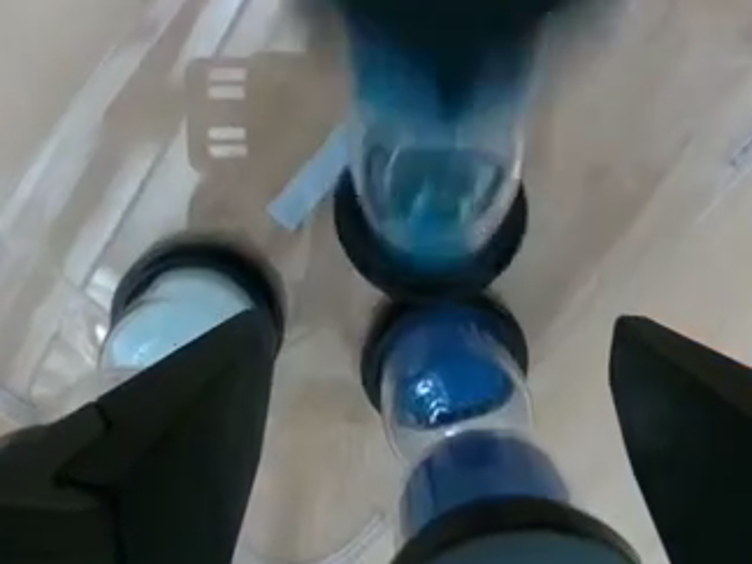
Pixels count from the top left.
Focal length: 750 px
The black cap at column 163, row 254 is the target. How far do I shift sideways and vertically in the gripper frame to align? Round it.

Move 7 cm to the left and 2 cm down.

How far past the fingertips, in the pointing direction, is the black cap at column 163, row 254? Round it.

It's 9 cm.

